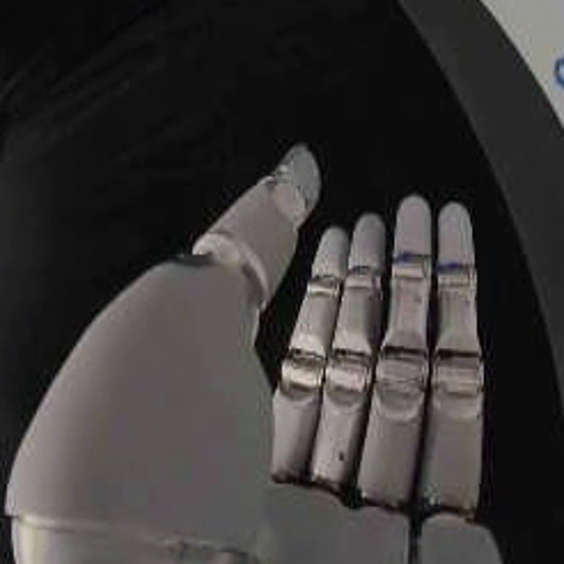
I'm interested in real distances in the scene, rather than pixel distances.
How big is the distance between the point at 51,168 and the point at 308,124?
1.04 metres

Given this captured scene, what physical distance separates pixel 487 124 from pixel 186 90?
81.0 cm

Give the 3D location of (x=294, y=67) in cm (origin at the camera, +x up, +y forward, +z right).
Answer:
(41.5, 69.3, 3.9)

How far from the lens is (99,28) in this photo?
1085 millimetres

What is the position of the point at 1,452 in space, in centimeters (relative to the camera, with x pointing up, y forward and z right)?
(-46.1, 70.7, -93.9)

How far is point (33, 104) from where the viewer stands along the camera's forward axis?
131.1cm

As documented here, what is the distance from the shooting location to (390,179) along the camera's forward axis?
551mm

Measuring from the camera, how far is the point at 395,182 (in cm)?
54.8

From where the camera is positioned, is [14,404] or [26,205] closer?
[14,404]

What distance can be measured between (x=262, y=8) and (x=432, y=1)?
29.47 inches

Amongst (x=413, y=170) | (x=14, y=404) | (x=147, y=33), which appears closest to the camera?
(x=413, y=170)

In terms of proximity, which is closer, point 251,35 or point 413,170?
point 413,170

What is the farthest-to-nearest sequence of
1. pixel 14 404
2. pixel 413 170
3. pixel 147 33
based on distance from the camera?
1. pixel 147 33
2. pixel 14 404
3. pixel 413 170

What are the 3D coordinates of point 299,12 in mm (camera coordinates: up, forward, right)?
(590, 742, 63)

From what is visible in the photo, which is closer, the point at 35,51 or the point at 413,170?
the point at 413,170

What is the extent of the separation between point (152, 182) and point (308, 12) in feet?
1.84

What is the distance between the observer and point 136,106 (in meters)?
0.88

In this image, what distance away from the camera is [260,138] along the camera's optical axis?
669mm

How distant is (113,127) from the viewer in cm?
89.4

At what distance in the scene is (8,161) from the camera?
1.26 metres

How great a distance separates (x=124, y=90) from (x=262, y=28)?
520mm

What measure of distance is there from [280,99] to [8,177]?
4.971 ft

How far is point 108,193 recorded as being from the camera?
808mm
